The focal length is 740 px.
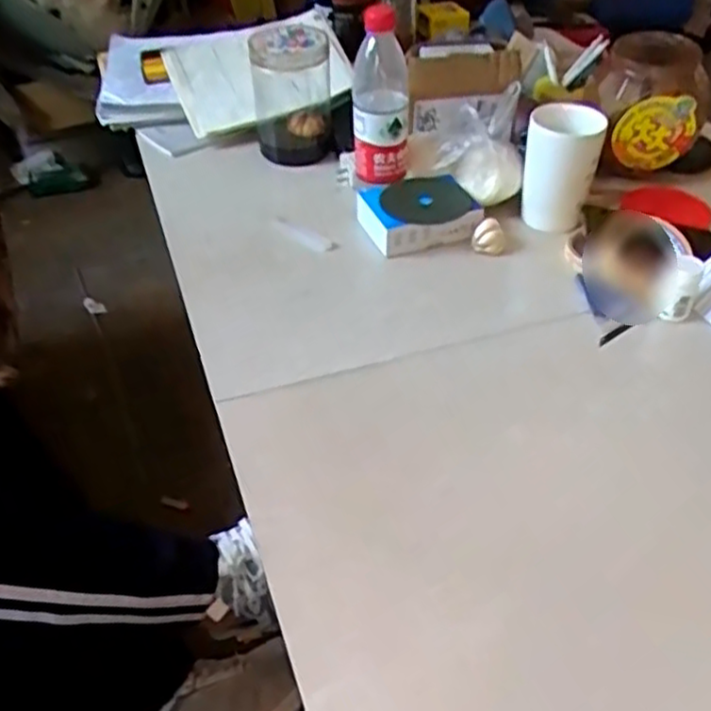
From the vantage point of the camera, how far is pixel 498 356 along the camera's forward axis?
68.3cm

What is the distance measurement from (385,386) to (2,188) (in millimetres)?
1881

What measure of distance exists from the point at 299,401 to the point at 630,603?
0.313 meters

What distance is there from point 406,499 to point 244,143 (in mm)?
655

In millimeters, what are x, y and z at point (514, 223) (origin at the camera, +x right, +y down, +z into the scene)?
(181, -150, 846)

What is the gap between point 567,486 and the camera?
57.1 cm

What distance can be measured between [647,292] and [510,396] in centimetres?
22.8

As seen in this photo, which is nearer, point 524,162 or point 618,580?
point 618,580

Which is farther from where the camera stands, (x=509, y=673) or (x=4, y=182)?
(x=4, y=182)

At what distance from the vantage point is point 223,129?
105.5cm

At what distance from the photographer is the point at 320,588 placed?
527mm

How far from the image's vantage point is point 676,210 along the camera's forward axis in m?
0.879

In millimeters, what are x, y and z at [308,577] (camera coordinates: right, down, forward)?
(-34, 160, 534)

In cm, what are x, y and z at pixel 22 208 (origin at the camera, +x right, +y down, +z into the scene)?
(-86.3, -38.0, 192.1)

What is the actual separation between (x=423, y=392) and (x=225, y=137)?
1.915 ft

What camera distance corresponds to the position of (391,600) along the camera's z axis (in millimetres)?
517

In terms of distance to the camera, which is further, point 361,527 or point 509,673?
point 361,527

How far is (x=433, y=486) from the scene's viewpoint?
0.580 m

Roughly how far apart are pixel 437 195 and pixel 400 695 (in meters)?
0.551

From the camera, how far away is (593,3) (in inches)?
81.71

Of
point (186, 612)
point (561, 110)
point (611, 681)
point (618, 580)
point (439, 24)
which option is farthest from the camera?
point (439, 24)

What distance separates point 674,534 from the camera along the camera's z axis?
545mm

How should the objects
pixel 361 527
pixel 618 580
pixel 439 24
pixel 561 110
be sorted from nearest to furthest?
pixel 618 580, pixel 361 527, pixel 561 110, pixel 439 24
